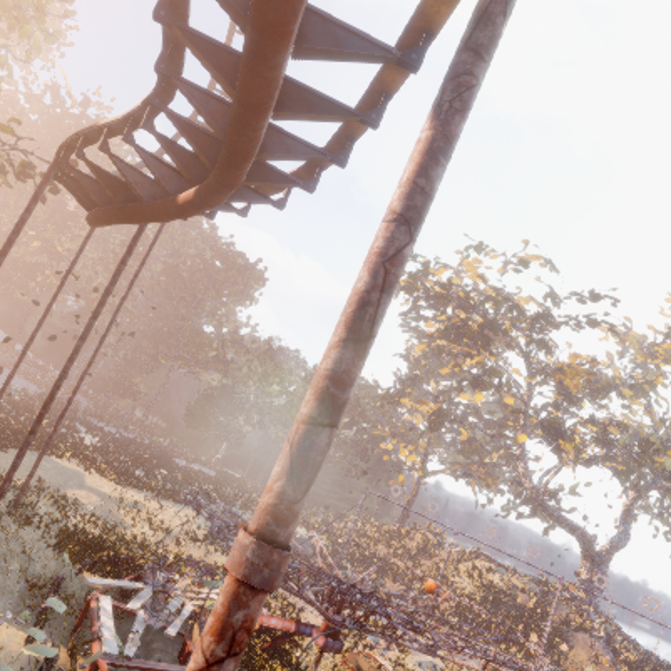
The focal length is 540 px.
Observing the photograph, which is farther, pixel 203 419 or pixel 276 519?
pixel 203 419

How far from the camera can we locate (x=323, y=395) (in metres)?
1.93

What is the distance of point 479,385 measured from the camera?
42785 millimetres

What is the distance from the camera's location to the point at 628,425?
133 ft

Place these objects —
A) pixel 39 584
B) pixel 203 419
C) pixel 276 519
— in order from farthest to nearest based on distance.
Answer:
pixel 203 419
pixel 39 584
pixel 276 519

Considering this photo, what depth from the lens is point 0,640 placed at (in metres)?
10.8

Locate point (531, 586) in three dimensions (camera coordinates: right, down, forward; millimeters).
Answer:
(14214, 18552, 40984)

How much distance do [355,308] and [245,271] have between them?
69158mm

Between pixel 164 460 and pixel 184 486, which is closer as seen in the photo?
pixel 184 486

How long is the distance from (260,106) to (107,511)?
23.7 m

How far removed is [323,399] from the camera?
6.31 feet

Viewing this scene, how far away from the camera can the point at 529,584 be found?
40940 mm

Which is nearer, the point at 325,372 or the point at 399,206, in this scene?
the point at 325,372

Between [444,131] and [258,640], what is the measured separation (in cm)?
1850

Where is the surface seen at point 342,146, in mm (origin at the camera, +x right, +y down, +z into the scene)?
(48, -2237, 6379)

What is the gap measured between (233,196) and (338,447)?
220 ft

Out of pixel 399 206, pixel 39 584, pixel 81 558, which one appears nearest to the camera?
pixel 399 206

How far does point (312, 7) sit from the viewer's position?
4.07m

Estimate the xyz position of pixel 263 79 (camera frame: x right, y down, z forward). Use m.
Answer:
(-0.56, -1.94, 4.03)

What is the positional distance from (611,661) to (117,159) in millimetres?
42423

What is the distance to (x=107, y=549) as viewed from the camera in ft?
57.3

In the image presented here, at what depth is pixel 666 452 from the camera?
36.4 metres

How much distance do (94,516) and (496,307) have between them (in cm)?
2914
